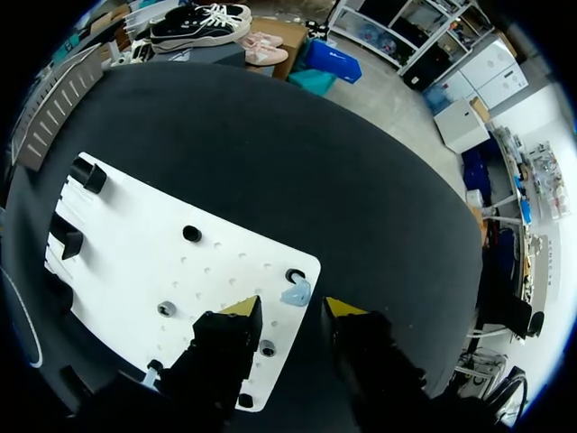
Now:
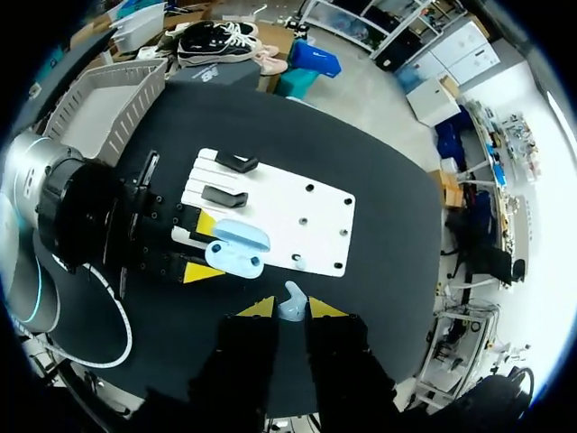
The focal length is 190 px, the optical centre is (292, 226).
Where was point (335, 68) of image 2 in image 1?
[356, 72]
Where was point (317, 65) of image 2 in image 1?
[334, 67]
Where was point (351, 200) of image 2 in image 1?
[301, 273]
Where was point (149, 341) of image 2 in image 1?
out of view
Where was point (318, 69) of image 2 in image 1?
[335, 71]
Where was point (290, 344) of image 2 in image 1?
out of view
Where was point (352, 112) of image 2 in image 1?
hidden
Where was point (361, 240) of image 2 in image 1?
[319, 355]
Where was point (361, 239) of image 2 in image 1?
[319, 353]
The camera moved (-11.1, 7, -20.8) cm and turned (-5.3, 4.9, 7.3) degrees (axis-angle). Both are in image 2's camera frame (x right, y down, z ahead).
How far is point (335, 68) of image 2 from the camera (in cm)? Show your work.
Match in image 1: (356, 72)
Lens distortion: too large to triangulate
Estimated depth ~ 93.4 cm
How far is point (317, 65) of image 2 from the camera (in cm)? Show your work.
Match in image 1: (334, 67)
Lens distortion: too large to triangulate
Estimated depth ~ 90.6 cm
